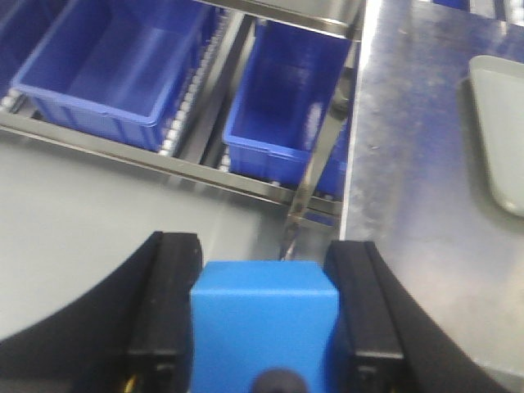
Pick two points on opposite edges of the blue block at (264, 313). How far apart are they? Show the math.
True size ~ 2.7 cm
Endpoints: (264, 261), (264, 370)
Apparent size = 370 - 261 = 109 px
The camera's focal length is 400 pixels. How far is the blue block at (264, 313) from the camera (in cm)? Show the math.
Depth = focal length * true size / apparent size = 400 * 2.7 / 109 = 9.9 cm
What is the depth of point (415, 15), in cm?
51.3
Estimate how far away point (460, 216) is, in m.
0.35
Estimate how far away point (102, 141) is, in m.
0.97
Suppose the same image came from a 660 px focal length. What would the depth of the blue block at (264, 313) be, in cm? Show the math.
Depth = focal length * true size / apparent size = 660 * 2.7 / 109 = 16.3 cm
